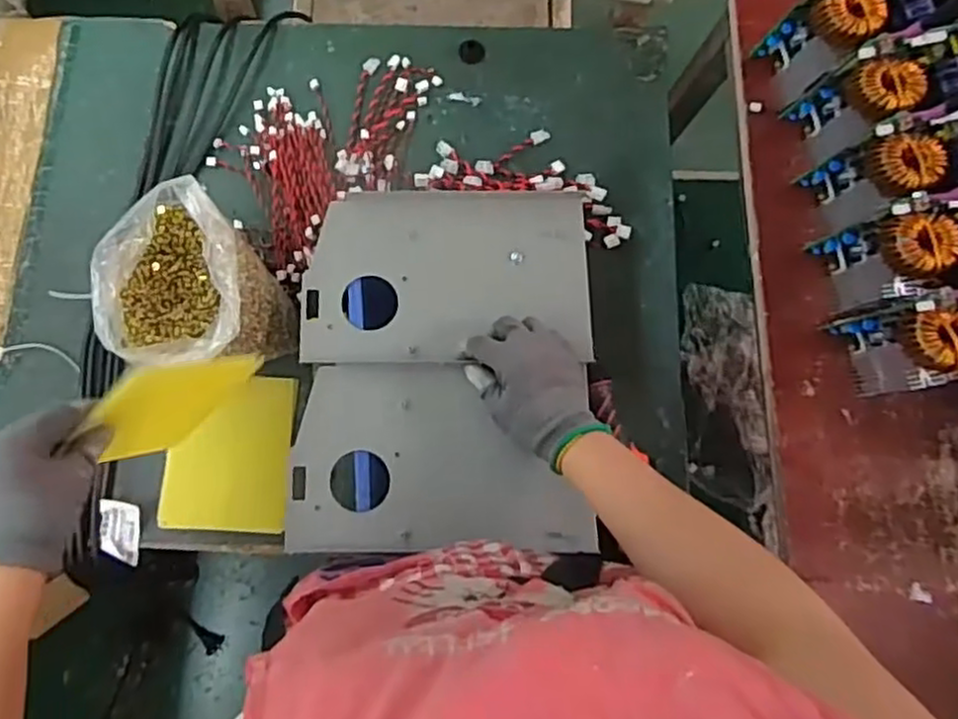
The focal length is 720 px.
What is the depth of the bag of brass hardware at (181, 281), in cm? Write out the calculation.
Endpoints: (90, 301), (292, 302)
True size: about 19.5 cm
Size in the image = sqrt((292 - 90)^2 + (302 - 301)^2) = 202 px
Distance = focal length * true size / size in the image = 720 * 19.5 / 202 = 69.5 cm
